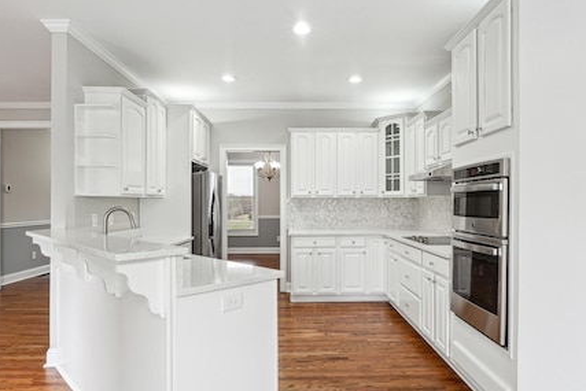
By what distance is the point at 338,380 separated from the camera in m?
2.88

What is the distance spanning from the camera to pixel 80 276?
2381 millimetres

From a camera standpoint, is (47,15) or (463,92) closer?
(463,92)

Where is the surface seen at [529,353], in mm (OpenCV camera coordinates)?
(1198, 800, 2052)

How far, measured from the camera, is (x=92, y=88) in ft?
11.6

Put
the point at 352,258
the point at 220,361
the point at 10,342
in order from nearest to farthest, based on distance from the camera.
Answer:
1. the point at 220,361
2. the point at 10,342
3. the point at 352,258

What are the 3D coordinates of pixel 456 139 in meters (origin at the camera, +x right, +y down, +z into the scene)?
(1.10, -0.37, 2.78)

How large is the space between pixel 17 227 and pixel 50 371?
4.54 meters

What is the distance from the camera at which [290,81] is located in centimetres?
489

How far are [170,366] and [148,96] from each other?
10.6ft

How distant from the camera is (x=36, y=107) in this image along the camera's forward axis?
613 centimetres

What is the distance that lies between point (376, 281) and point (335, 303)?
58 cm

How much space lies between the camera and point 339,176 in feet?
18.2

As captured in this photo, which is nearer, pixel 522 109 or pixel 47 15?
pixel 522 109

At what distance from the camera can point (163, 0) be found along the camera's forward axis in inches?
119

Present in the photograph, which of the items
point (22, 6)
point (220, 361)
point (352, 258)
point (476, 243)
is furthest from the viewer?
point (352, 258)

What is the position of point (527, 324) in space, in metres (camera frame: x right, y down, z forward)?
(1.19, 0.65, 2.05)

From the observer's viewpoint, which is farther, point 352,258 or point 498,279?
point 352,258

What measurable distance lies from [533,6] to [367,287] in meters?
3.70

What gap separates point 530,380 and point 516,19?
1.82 metres

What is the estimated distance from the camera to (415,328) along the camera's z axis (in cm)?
393

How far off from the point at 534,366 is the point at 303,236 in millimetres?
3305

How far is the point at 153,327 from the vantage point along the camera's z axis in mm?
1809
